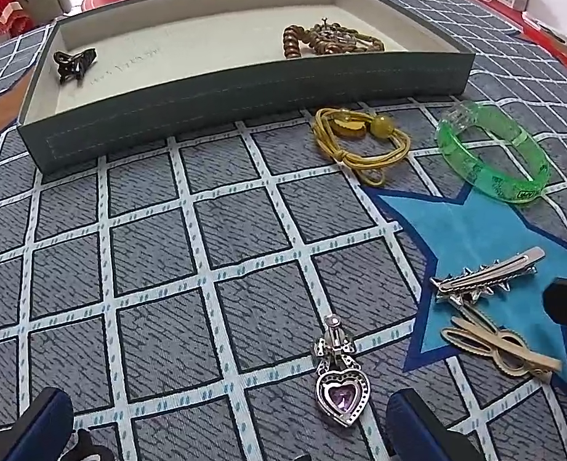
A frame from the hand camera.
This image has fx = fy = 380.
Is the beige clip at [499, 348] less than 2 inches out from the lens?
no
Looking at this photo, what's the depth of the silver hair clip at [487, 277] (inches)? A rough figure will do.
about 6 inches
Checking: how far is the purple heart pendant at [339, 378] from my camera right now (inches)? A rough figure will do.
about 5 inches
